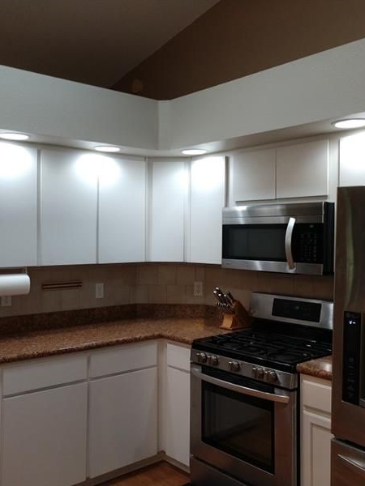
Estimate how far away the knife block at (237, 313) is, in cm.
329.5
